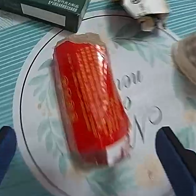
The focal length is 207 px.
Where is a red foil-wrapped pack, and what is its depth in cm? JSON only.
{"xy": [89, 103], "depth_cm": 13.9}
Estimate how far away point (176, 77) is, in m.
0.194
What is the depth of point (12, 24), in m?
0.190
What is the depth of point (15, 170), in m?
0.152
